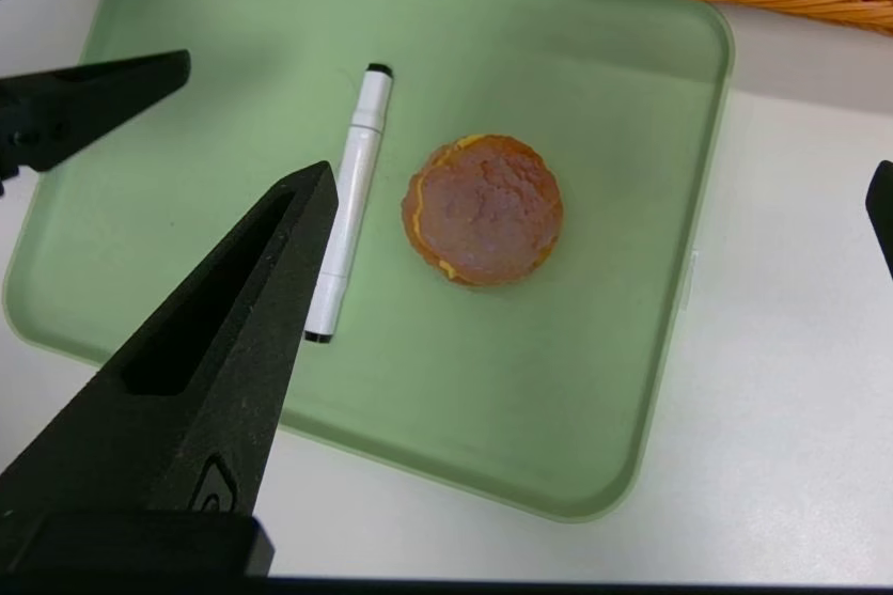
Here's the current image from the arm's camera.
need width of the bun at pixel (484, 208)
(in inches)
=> 2.9 inches
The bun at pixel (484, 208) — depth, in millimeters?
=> 311 millimeters
